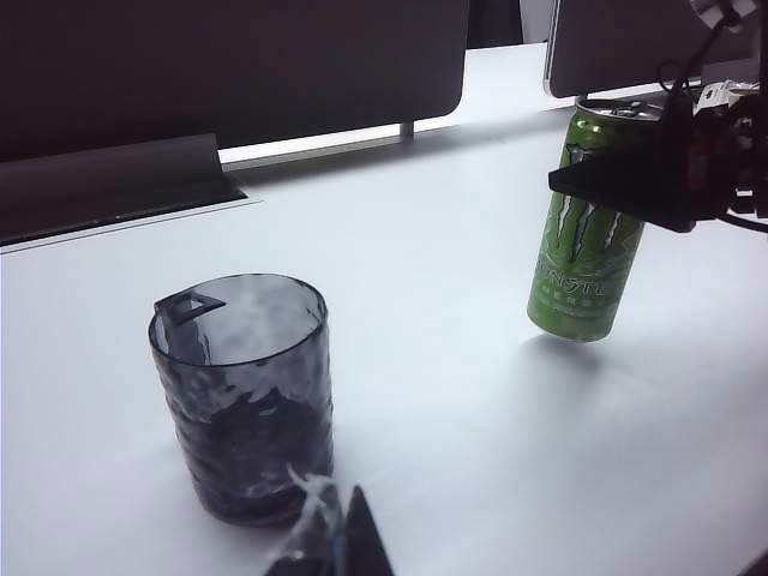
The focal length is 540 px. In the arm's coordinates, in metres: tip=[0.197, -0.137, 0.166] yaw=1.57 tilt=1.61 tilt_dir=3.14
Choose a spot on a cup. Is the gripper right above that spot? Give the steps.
Cup: pixel (245, 396)
Where the gripper would land: below the image
Error right in the image ≈ -0.055 m
Error up in the image ≈ 0.110 m
Image right, in the arm's axes = (cos(yaw), sin(yaw)) = (cos(1.57), sin(1.57)) = (0.001, 1.000)
Image up, in the arm's axes = (-sin(yaw), cos(yaw)) = (-1.000, 0.001)
Move = error right × image right + error up × image up = -0.055 × (0.001, 1.000) + 0.110 × (-1.000, 0.001) = (-0.110, -0.055) m
Target = tip + move = (0.197, -0.137) + (-0.110, -0.055) = (0.087, -0.192) m
Distance to move = √((-0.110)² + (-0.055)²) = 0.123 m
Lined up (within 0.02 m)? 0.123 ≥ 0.02, so no
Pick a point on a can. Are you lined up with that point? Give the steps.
Can: pixel (585, 263)
Where the gripper would land: below the image
Error right in the image ≈ 0.118 m
Error up in the image ≈ 0.234 m
Image right, in the arm's axes = (cos(yaw), sin(yaw)) = (cos(1.57), sin(1.57)) = (0.001, 1.000)
Image up, in the arm's axes = (-sin(yaw), cos(yaw)) = (-1.000, 0.001)
Move = error right × image right + error up × image up = 0.118 × (0.001, 1.000) + 0.234 × (-1.000, 0.001) = (-0.234, 0.118) m
Target = tip + move = (0.197, -0.137) + (-0.234, 0.118) = (-0.037, -0.019) m
Distance to move = √((-0.234)² + 0.118²) = 0.262 m
Lined up (within 0.02 m)? 0.262 ≥ 0.02, so no
